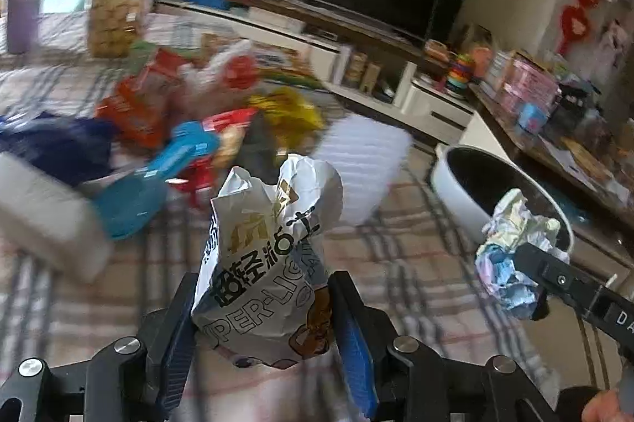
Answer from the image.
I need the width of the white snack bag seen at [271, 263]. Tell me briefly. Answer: Probably around 37 millimeters.
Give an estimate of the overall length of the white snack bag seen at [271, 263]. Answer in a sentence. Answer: It's 58 millimeters long.
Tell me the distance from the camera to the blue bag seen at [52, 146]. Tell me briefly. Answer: About 163 millimeters.
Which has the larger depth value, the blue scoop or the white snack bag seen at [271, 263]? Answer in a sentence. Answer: It would be the blue scoop.
